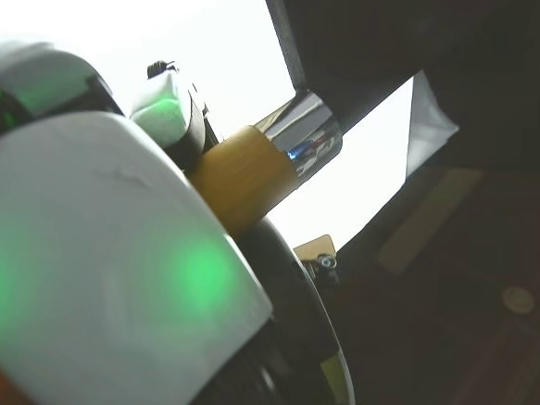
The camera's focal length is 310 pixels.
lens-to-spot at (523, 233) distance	1.89 m
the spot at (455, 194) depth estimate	2.08 m
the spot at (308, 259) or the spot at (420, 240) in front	the spot at (308, 259)
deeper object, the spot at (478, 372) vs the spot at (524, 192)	the spot at (524, 192)
